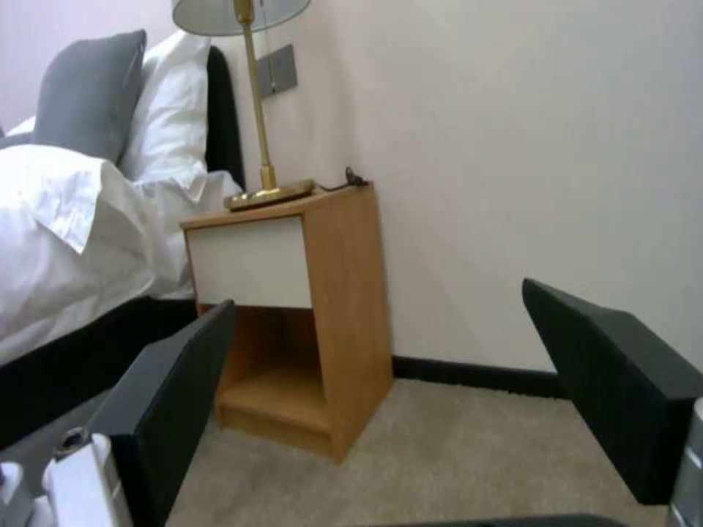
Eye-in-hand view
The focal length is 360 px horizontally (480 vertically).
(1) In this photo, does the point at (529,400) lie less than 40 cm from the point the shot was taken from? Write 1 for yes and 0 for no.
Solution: 0
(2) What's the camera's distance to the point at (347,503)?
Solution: 70.4 cm
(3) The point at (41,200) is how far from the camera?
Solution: 68.4 cm
